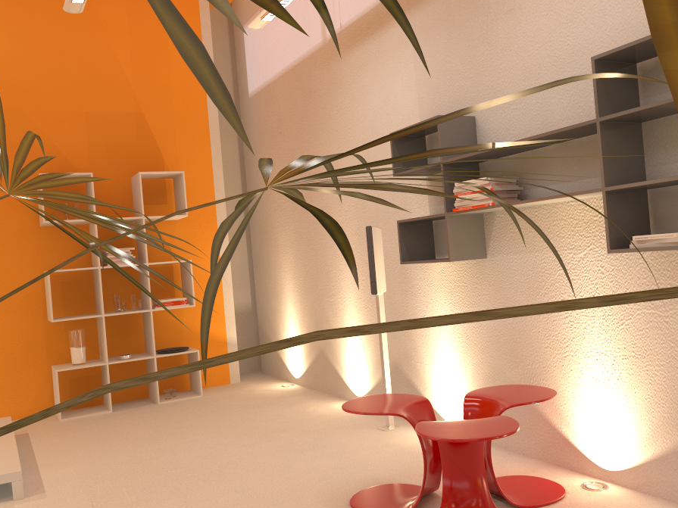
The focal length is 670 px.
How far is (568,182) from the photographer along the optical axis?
317 cm

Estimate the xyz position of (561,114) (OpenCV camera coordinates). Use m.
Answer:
(1.05, -0.66, 3.18)

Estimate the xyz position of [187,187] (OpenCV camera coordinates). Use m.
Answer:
(-1.43, -0.63, 6.33)

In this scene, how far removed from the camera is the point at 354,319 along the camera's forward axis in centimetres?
511

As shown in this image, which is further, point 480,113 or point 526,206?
point 480,113

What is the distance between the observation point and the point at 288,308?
6.20m

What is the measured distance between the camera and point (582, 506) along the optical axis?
2838 mm

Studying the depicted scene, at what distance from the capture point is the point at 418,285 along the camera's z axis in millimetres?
4320

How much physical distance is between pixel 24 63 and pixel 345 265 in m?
3.27

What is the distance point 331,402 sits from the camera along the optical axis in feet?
17.3

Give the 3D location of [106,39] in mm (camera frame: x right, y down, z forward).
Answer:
(-2097, -1933, 6040)

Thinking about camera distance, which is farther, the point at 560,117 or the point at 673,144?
the point at 560,117

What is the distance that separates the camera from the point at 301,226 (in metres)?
5.81

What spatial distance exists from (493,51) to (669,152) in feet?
3.91

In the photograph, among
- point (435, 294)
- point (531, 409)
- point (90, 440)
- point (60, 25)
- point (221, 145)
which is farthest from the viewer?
point (221, 145)

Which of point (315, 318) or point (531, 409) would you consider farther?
point (315, 318)

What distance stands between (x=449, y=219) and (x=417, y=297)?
87 cm

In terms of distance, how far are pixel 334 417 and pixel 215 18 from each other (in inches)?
177

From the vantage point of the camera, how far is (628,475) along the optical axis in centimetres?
299

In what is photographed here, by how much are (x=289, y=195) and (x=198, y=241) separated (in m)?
5.48

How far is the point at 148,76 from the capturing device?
621 centimetres

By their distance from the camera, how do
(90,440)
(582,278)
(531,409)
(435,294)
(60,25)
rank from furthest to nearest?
(60,25), (90,440), (435,294), (531,409), (582,278)

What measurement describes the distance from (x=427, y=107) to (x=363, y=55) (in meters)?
0.88
